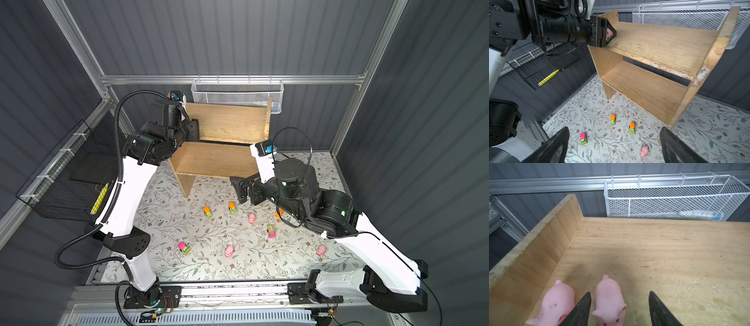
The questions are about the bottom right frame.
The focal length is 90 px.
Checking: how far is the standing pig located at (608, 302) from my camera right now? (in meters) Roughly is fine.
0.09 m.
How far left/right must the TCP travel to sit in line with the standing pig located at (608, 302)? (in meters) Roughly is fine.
0.01 m to the left.
